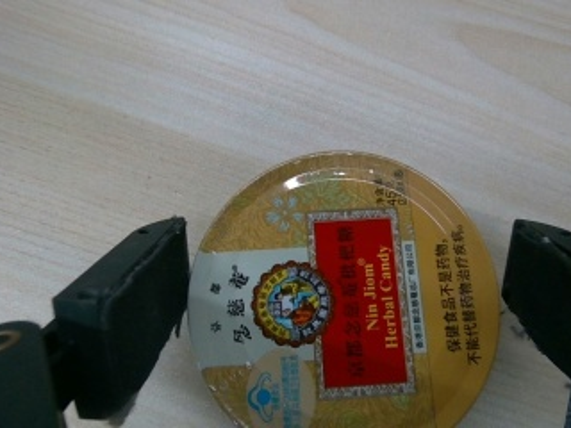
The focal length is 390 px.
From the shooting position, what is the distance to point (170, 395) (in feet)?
0.346

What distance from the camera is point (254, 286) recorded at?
0.087 m

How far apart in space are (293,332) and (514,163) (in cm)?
8.6

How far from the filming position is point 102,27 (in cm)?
13.1

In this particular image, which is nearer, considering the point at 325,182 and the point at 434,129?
the point at 325,182

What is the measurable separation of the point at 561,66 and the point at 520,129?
0.091 feet

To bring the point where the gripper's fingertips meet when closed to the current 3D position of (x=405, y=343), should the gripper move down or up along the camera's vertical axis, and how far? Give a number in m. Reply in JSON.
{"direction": "down", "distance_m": 0.022}

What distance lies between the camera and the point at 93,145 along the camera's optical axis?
4.81 inches

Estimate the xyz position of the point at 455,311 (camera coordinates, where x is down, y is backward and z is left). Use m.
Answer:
(0.022, -0.084, -0.038)

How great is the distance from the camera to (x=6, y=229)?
4.63 inches

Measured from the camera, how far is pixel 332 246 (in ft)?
0.289

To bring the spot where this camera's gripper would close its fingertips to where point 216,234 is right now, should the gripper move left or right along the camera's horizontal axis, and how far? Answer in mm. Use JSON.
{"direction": "left", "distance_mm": 32}

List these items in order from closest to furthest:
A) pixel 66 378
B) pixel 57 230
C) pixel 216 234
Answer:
pixel 66 378 < pixel 216 234 < pixel 57 230

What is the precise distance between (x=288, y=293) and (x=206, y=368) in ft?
0.077

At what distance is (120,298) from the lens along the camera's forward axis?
0.064 meters

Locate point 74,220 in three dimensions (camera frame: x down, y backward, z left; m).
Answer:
(0.002, -0.117, 0.062)

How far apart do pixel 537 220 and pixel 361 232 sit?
0.062 meters

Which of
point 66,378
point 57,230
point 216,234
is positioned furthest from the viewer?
point 57,230

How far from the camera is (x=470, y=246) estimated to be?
87 millimetres

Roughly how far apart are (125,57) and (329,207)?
87 millimetres

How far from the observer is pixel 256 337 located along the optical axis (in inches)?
3.34

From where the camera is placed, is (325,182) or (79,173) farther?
(79,173)

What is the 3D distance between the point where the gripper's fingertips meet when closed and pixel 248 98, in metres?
0.052

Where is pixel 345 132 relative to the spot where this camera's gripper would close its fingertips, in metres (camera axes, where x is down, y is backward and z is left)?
(-0.032, -0.008, -0.002)

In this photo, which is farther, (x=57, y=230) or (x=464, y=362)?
(x=57, y=230)

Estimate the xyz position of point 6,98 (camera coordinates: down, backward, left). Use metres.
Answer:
(-0.036, -0.127, 0.087)

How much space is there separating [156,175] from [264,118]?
3.7cm
